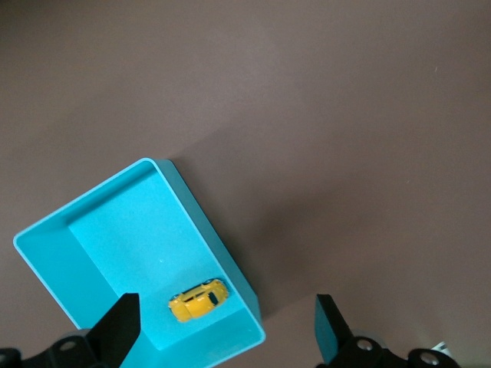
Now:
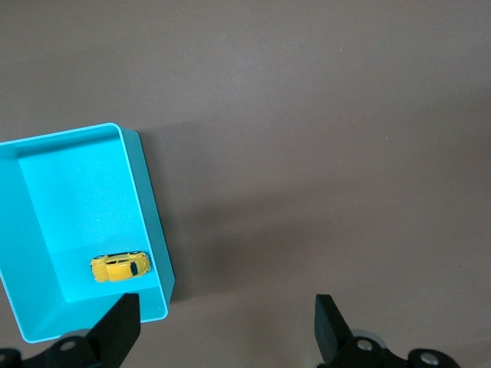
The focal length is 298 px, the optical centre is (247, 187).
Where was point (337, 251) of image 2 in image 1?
[420, 212]
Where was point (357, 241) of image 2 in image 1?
[439, 193]
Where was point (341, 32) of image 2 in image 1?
out of view
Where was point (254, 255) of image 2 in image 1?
[331, 245]
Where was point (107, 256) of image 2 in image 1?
[182, 294]
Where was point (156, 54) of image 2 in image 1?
[161, 73]
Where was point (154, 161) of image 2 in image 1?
[196, 182]
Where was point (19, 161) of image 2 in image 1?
[69, 228]
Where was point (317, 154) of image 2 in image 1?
[364, 115]
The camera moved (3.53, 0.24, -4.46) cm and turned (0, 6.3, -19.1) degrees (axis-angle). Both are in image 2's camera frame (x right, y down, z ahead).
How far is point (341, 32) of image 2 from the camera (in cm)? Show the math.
Same point in image 1: out of view, so can't triangulate
Depth by eye ≈ 50.6 cm
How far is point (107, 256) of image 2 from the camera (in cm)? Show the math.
Same point in image 1: (182, 294)
Lens distortion: small
With the camera's turn undone = (182, 294) rotated by (0, -6.3, 19.1) degrees = (114, 264)
Shift in y = 264 - 256 = 8 px, too small to triangulate
Depth by eye ≈ 55.4 cm
